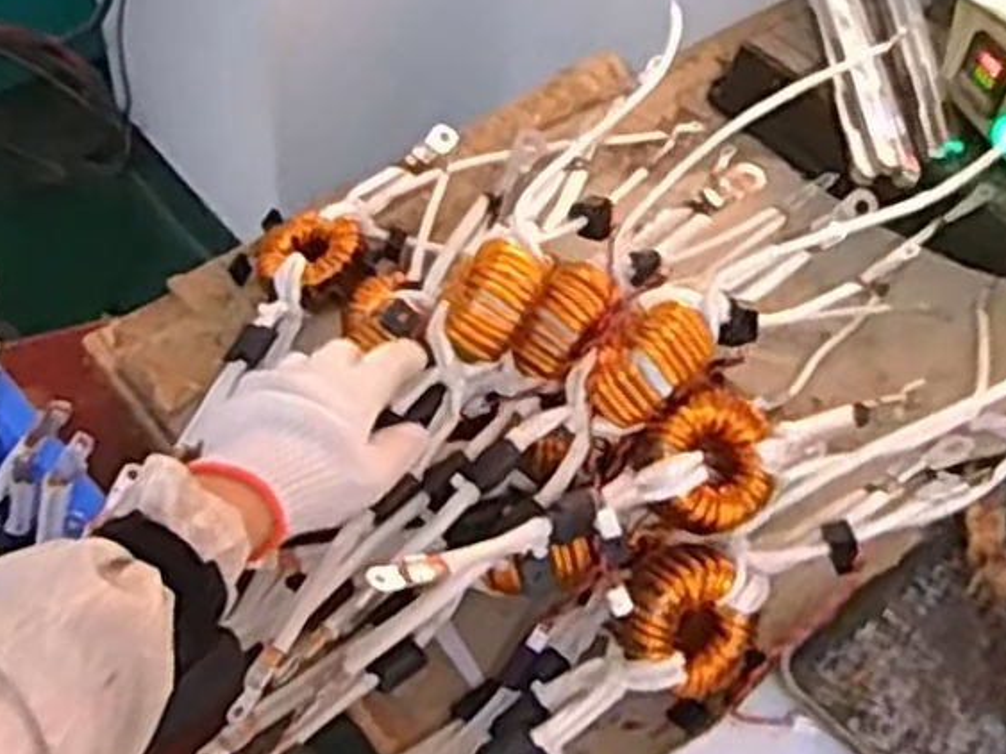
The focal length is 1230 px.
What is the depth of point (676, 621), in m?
0.645
